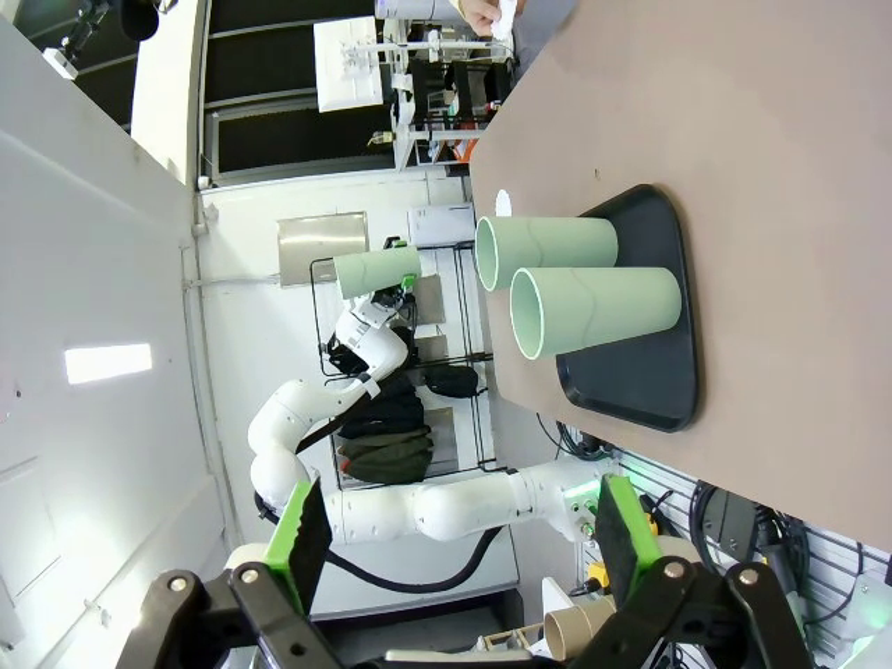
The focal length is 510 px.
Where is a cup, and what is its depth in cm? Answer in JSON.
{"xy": [509, 244], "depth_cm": 53.3}
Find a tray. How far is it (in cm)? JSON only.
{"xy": [639, 379], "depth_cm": 57.5}
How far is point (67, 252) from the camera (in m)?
1.810
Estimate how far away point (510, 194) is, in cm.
92.2
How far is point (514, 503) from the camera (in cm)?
96.1
